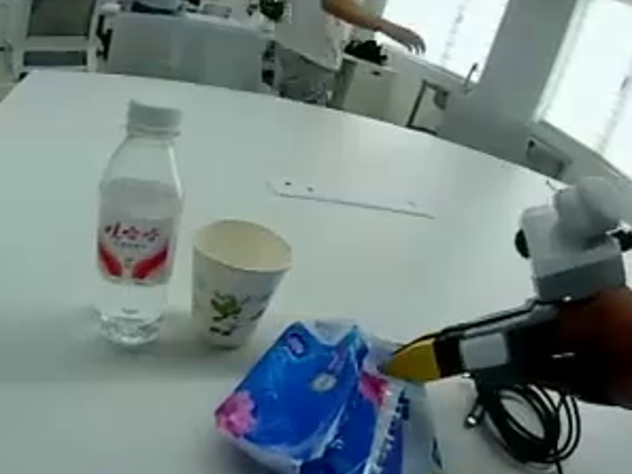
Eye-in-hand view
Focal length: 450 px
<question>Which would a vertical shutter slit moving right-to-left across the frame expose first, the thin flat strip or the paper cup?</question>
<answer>The thin flat strip.</answer>
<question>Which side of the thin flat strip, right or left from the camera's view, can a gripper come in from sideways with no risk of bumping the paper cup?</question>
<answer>Right.</answer>
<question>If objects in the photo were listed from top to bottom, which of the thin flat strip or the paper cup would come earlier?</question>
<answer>The thin flat strip.</answer>
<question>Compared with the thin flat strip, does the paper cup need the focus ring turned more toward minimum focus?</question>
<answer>Yes.</answer>
